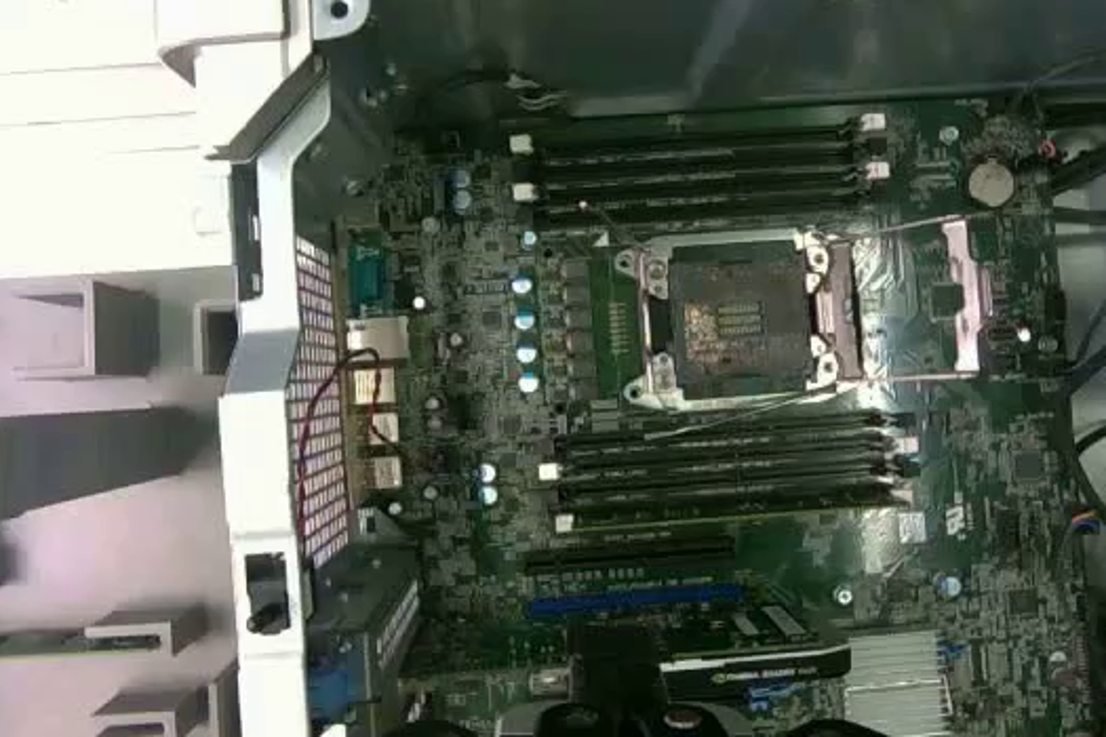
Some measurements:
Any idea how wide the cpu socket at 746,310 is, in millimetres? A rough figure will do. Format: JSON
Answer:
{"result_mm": 89}
